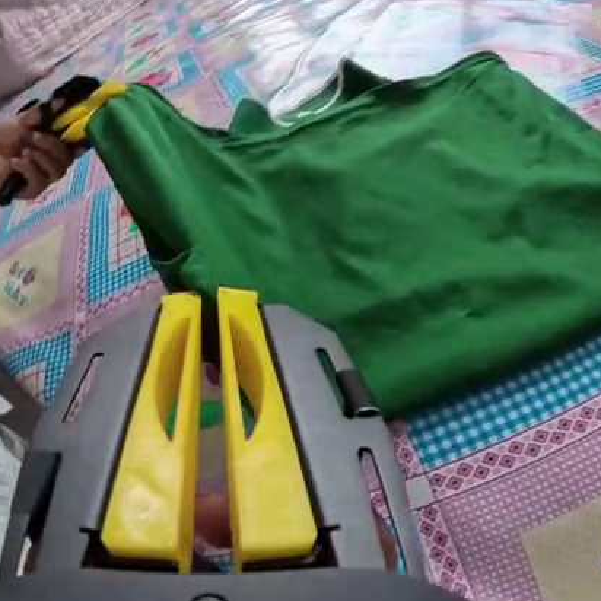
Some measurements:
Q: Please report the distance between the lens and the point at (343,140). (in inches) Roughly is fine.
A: roughly 19 inches
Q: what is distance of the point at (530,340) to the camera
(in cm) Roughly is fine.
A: roughly 29 centimeters
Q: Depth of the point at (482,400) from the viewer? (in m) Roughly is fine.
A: roughly 0.28 meters
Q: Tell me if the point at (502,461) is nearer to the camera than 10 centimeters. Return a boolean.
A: false
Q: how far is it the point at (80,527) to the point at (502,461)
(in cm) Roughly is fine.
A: roughly 27 centimeters
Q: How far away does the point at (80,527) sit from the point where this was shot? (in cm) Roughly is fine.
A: roughly 5 centimeters
